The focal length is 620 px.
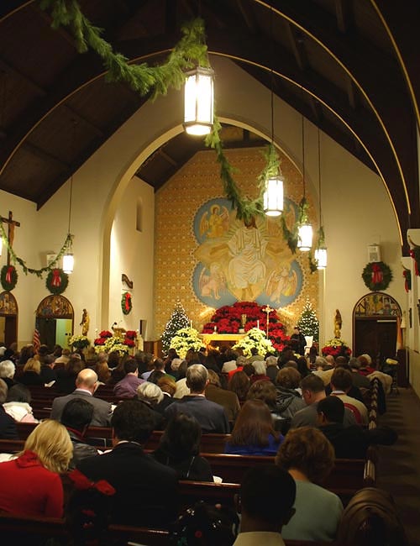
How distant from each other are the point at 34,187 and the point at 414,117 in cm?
1266

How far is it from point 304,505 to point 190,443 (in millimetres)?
911

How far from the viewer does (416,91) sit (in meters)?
4.77

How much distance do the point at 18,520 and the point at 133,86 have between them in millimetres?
4017

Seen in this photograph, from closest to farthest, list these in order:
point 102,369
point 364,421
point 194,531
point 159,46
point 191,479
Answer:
1. point 194,531
2. point 191,479
3. point 364,421
4. point 102,369
5. point 159,46

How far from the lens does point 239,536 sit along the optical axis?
1.85m

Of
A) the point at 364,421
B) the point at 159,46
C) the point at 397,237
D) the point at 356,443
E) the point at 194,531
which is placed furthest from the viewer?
the point at 397,237

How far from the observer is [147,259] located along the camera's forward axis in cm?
2238

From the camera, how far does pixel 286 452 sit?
2.74 m

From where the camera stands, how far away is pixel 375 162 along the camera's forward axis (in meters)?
11.9

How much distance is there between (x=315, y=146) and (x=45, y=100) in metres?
7.45

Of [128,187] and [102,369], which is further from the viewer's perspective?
[128,187]

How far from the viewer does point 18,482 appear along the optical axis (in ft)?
9.04

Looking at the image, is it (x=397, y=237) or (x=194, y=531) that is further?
(x=397, y=237)

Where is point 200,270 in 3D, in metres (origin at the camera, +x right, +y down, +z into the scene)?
(-0.34, -0.10, 22.09)

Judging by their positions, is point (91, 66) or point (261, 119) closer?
point (91, 66)

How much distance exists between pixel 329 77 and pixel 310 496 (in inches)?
478

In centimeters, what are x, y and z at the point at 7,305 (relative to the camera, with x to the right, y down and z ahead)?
(-579, 92, 1783)

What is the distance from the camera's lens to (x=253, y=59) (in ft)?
45.0

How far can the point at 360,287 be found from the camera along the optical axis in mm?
17484

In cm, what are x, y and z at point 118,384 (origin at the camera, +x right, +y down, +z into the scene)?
(-114, 140, 784)

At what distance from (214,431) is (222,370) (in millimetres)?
5066

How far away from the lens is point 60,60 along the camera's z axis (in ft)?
50.3
